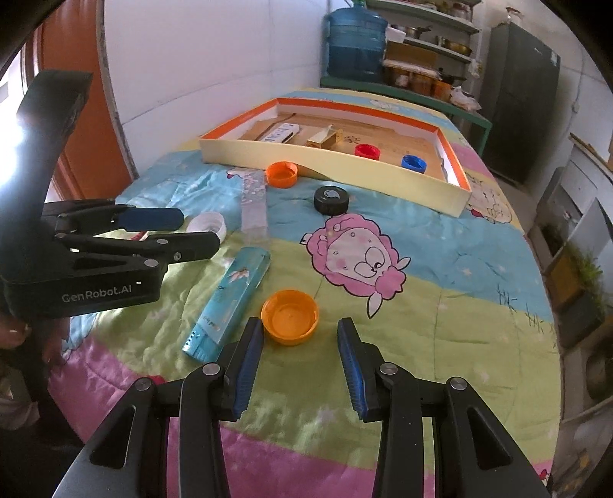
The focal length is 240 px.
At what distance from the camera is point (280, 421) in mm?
96

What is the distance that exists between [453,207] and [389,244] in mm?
92

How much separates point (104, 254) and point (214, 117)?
1.309 feet

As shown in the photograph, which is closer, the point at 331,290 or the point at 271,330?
the point at 271,330

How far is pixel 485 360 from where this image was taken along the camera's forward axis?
0.109 meters

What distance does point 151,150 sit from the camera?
0.266 meters

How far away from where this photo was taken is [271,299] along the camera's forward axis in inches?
5.09

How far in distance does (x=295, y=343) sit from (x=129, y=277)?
8.7 centimetres

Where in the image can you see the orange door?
(82,126)

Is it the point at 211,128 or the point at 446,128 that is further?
the point at 446,128

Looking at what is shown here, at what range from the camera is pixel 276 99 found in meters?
0.363

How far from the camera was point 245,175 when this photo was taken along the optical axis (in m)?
0.200

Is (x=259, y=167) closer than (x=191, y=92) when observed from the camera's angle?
Yes

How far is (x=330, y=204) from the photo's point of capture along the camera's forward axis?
184 millimetres

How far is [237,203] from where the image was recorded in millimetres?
200

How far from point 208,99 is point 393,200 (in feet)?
1.205

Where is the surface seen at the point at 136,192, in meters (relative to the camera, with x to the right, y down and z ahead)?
(-0.197, -0.083, 0.223)

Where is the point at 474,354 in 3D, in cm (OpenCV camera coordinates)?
(11.0, 5.9, 11.3)
